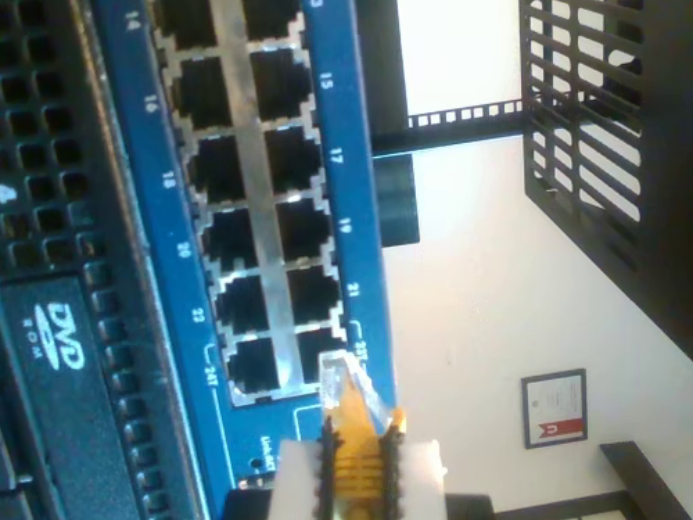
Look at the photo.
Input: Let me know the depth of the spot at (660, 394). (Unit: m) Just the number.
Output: 4.13
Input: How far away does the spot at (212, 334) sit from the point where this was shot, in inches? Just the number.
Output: 7
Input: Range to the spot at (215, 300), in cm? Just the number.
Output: 17
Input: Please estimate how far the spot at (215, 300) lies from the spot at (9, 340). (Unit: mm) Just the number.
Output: 37
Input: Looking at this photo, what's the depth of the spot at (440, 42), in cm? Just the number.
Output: 302
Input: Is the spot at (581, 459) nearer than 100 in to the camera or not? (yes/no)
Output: No.
